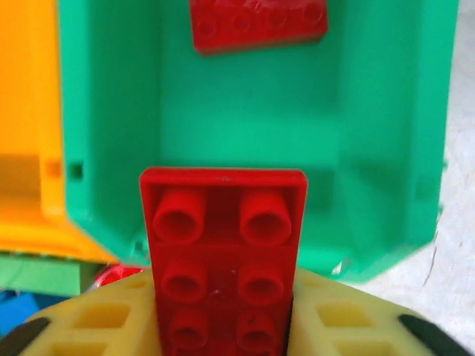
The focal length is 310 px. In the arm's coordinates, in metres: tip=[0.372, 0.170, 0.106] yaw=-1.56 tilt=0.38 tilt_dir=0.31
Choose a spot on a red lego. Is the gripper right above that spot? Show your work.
Red lego: pixel (223, 246)
Spot straight below the gripper: (222, 284)
Offset right in the picture: about 0.003 m
Offset up in the picture: about 0.022 m
Picture right, in the arm's axes = (cos(yaw), sin(yaw)) = (cos(-1.56), sin(-1.56)) = (0.011, -1.000)
Picture up, in the arm's axes = (-sin(yaw), cos(yaw)) = (1.000, 0.011)
Move = offset right * picture right + offset up * picture up = 0.003 * (0.011, -1.000) + 0.022 * (1.000, 0.011) = (0.022, -0.003) m
New position = tip + move = (0.372, 0.170) + (0.022, -0.003) = (0.394, 0.167) m
Length of the move = sqrt(0.022^2 + (-0.003)^2) = 0.022 m
Lined up (within 0.02 m)? 0.022 >= 0.02, so no
